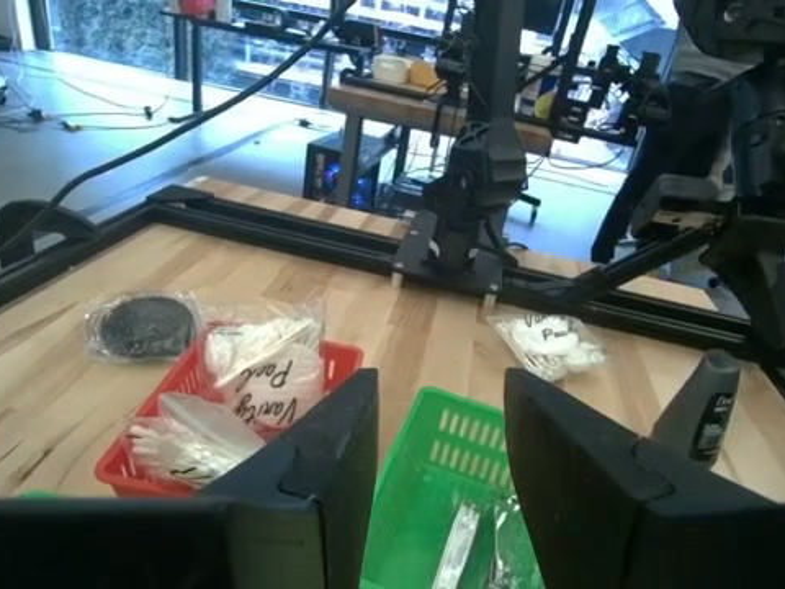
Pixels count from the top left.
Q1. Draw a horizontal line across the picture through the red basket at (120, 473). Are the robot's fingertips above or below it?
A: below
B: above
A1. B

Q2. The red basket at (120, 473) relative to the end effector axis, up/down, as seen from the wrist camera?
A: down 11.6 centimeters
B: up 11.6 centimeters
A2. A

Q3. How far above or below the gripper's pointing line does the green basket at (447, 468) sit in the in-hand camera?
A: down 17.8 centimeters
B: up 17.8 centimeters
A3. A

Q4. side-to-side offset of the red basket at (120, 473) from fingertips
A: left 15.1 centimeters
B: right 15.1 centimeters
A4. A

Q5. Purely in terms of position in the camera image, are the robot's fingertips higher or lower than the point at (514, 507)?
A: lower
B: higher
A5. B

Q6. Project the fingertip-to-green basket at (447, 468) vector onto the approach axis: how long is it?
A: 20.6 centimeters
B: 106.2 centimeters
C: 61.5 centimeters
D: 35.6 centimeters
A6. A

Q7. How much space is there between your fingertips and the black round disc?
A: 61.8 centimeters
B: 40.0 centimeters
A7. B

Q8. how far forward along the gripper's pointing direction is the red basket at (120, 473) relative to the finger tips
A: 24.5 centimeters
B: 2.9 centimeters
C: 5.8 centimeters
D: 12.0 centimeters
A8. D

